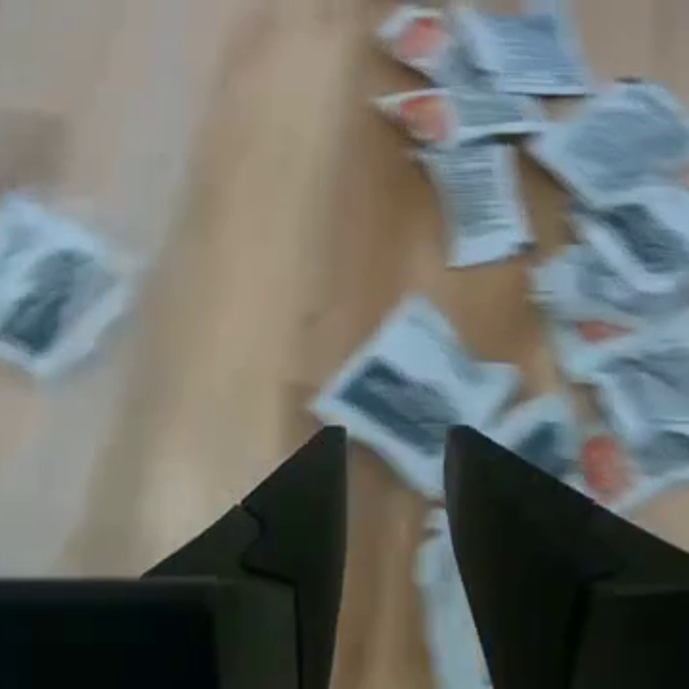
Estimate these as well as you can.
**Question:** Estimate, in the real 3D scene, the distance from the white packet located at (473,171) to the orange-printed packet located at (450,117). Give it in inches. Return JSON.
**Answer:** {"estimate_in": 1.0}

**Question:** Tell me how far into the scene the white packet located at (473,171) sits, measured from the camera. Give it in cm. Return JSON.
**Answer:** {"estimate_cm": 22.5}

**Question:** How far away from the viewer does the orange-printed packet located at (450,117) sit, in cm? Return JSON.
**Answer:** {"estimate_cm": 23.3}

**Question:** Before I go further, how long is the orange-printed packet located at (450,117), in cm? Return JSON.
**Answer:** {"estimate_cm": 5.7}

